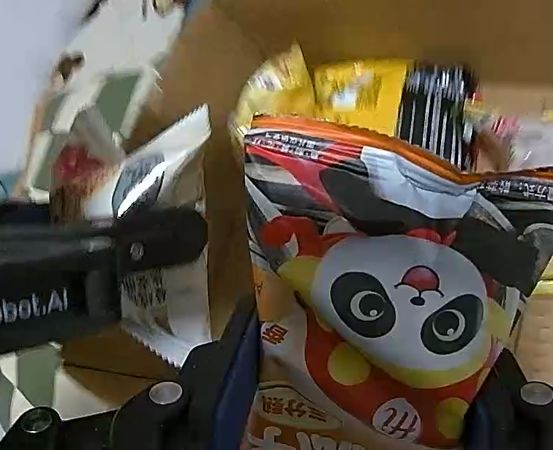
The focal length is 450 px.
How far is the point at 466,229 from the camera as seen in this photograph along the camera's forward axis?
0.244 ft

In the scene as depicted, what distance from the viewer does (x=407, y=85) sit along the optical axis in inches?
9.84

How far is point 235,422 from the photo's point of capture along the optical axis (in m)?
0.08

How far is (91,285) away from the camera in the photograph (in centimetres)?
10.3

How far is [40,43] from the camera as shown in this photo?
98.7 cm

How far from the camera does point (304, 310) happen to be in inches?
3.51

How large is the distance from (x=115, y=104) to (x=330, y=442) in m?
0.44

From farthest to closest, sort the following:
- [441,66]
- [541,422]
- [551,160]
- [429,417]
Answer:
[441,66] → [551,160] → [429,417] → [541,422]

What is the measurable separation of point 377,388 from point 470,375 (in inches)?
0.75

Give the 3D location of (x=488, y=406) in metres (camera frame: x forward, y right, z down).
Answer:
(0.073, 0.038, 0.035)

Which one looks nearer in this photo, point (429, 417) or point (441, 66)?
point (429, 417)

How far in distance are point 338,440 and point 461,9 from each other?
0.22 meters

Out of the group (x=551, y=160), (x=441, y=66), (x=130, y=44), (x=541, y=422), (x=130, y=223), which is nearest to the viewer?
(x=541, y=422)

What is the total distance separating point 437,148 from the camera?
234 mm

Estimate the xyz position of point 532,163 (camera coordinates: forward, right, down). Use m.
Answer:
(0.194, 0.124, -0.029)

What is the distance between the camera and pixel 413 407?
0.08 meters

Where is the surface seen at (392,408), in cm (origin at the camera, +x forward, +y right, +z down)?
(8.6, 2.3, 3.9)

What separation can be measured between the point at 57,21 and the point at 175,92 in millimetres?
1031

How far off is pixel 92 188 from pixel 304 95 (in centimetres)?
15.5

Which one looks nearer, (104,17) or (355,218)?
(355,218)

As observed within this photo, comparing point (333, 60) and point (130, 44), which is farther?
point (130, 44)

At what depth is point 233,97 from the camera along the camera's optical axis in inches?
11.68

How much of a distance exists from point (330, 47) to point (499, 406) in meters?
0.26
